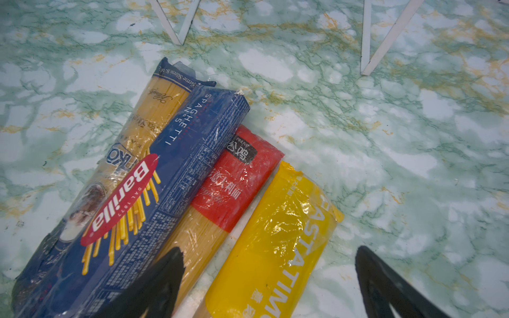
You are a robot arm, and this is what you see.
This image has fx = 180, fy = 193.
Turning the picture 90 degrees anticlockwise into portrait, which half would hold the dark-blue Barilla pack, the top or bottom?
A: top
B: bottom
B
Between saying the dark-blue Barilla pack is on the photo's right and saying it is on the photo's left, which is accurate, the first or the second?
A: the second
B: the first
A
